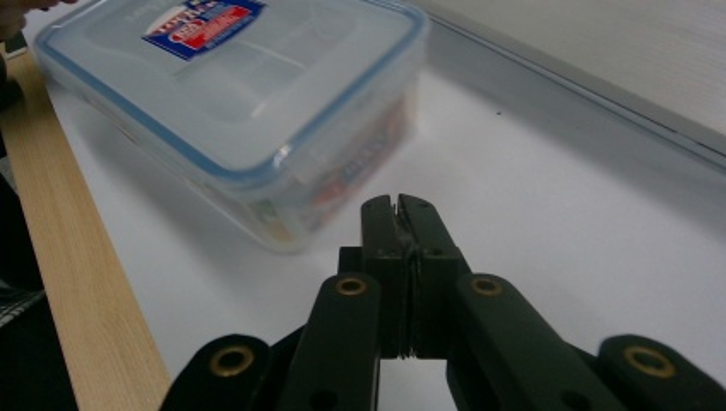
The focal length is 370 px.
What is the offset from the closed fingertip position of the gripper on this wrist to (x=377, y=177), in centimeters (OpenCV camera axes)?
(0.0, -2.4, 9.1)

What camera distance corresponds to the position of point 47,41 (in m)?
0.19

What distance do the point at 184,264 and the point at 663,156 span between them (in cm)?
24.9

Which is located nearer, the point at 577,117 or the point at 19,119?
the point at 577,117

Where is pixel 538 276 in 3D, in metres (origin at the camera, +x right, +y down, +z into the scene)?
(0.077, 0.031, 0.161)

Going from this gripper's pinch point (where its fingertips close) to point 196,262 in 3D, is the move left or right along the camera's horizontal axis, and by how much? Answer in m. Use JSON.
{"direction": "left", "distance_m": 0.093}

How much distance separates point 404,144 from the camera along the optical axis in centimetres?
21.4

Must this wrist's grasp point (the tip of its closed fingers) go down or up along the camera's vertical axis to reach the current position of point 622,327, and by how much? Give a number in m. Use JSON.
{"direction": "down", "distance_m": 0.040}

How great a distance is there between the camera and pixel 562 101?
215 mm

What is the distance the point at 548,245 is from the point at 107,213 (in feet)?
0.78

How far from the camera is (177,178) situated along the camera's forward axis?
0.731 ft

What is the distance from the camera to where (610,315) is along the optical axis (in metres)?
0.15

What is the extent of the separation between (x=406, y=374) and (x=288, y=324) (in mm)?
55

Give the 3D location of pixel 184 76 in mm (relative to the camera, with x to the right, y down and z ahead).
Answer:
(-80, -59, 168)

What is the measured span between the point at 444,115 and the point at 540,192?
7.3 centimetres

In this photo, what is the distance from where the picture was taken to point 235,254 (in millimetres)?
189

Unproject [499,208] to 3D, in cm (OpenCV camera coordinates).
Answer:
(6.8, 0.1, 18.2)

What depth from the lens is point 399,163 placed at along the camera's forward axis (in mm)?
206

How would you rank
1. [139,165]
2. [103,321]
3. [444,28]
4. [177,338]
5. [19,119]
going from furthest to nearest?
1. [19,119]
2. [444,28]
3. [139,165]
4. [103,321]
5. [177,338]

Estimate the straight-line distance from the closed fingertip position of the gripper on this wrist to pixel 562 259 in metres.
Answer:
0.10

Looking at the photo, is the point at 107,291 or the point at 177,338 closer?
the point at 177,338

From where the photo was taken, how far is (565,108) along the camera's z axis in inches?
8.35

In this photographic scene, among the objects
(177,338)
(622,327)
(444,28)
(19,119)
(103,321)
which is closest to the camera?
(622,327)

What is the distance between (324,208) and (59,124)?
0.808 ft

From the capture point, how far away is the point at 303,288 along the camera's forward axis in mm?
173

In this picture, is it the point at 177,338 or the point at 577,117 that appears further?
the point at 577,117

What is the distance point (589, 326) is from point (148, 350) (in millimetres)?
199
